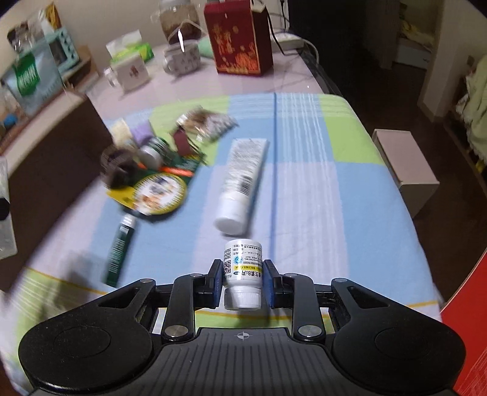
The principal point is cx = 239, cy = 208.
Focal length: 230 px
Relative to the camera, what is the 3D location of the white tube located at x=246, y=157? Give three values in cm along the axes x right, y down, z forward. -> (0.4, -6.2, 25.8)
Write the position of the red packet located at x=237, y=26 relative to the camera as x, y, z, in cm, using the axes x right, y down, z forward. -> (-0.9, -33.4, 31.4)
